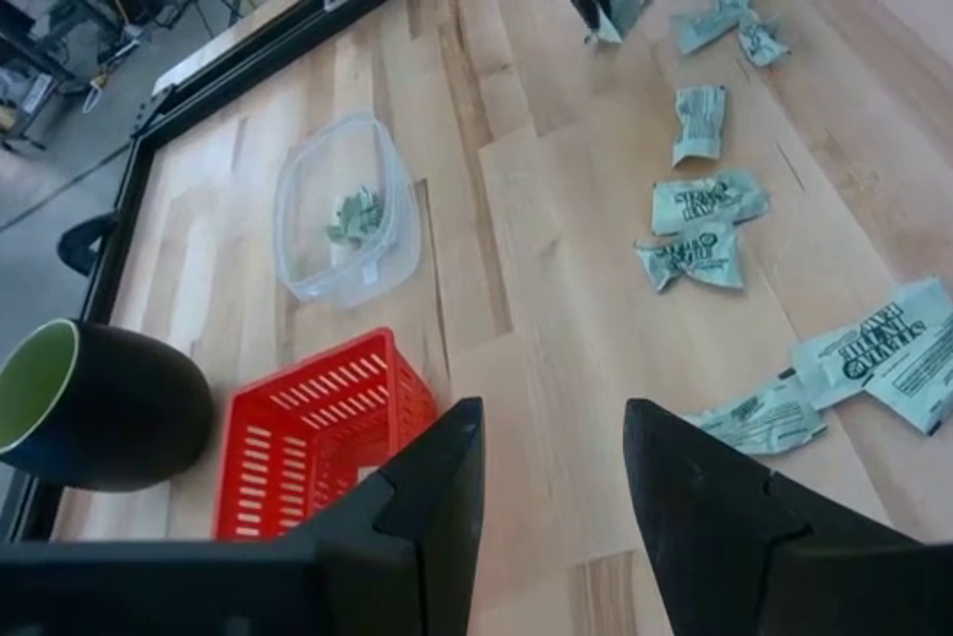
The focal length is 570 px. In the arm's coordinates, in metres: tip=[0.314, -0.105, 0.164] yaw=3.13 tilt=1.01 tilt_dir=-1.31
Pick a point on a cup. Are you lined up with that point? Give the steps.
Cup: at (97, 412)
Where the gripper would land, going straight down: (687, 576)
Offset right in the picture ≈ -0.303 m
Offset up in the picture ≈ 0.095 m
Picture right, in the arm's axes = (cos(yaw), sin(yaw)) = (cos(3.13), sin(3.13)) = (-1.000, 0.012)
Picture up, in the arm's axes = (-sin(yaw), cos(yaw)) = (-0.012, -1.000)
Move = offset right × picture right + offset up × picture up = -0.303 × (-1.000, 0.012) + 0.095 × (-0.012, -1.000) = (0.302, -0.099) m
Target = tip + move = (0.314, -0.105) + (0.302, -0.099) = (0.616, -0.204) m
Distance to move = √(0.302² + (-0.099)²) = 0.318 m
Lined up (within 0.02 m)? 0.318 ≥ 0.02, so no
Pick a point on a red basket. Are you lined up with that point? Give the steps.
Red basket: at (325, 417)
Where the gripper would land, going straight down: (687, 576)
Offset right in the picture ≈ -0.189 m
Offset up in the picture ≈ 0.099 m
Picture right, in the arm's axes = (cos(yaw), sin(yaw)) = (cos(3.13), sin(3.13)) = (-1.000, 0.012)
Picture up, in the arm's axes = (-sin(yaw), cos(yaw)) = (-0.012, -1.000)
Move = offset right × picture right + offset up × picture up = -0.189 × (-1.000, 0.012) + 0.099 × (-0.012, -1.000) = (0.188, -0.101) m
Target = tip + move = (0.314, -0.105) + (0.188, -0.101) = (0.502, -0.206) m
Distance to move = √(0.188² + (-0.101)²) = 0.213 m
Lined up (within 0.02 m)? 0.213 ≥ 0.02, so no
